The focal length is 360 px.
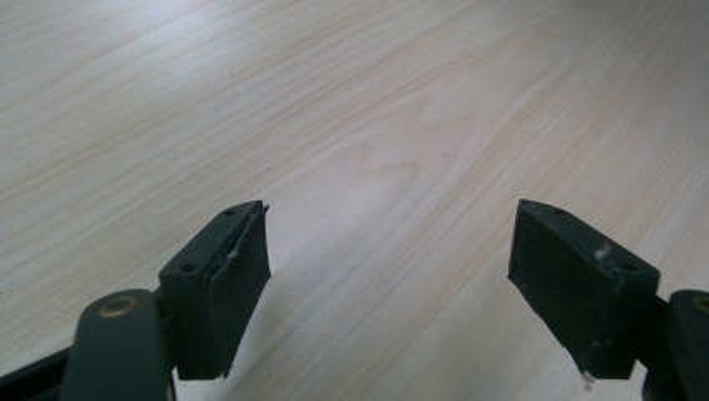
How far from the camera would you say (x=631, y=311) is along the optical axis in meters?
0.064

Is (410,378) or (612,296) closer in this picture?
(612,296)

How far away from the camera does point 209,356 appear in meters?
0.068

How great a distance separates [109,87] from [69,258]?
76 millimetres

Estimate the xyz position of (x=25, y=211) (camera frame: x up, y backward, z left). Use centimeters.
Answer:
(-0.4, -13.0, 11.9)

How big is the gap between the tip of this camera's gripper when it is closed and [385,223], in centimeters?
3.3

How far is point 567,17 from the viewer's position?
0.216 meters

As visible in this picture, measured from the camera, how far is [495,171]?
0.535ft

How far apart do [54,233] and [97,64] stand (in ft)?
0.260

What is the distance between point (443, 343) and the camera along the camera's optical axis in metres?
0.130

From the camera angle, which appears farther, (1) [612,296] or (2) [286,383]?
(2) [286,383]

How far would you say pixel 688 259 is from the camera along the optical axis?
0.513ft

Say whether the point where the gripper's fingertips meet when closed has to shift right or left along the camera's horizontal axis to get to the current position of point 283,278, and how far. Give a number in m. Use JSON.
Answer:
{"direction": "left", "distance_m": 0.036}

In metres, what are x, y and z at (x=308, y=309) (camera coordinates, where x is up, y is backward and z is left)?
(-0.039, -0.129, 0.016)

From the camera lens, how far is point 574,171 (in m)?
0.169

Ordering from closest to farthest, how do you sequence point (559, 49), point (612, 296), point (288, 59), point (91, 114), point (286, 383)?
point (612, 296), point (286, 383), point (91, 114), point (288, 59), point (559, 49)

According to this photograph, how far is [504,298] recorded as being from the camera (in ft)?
0.457

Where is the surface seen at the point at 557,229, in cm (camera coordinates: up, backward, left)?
(-0.6, -8.0, -4.5)

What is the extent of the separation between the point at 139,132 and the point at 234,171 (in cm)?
4.3

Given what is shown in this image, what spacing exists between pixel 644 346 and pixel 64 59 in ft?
0.728

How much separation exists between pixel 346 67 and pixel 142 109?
93 mm

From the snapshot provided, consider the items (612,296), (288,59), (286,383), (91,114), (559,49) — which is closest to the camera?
(612,296)

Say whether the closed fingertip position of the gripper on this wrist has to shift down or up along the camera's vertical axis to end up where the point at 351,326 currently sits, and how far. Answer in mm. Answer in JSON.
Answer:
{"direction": "down", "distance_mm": 37}

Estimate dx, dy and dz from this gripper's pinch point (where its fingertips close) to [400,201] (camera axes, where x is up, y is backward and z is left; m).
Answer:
(0.007, -0.037, -0.009)

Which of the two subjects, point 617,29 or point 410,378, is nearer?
point 410,378

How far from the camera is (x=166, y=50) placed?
0.550 feet
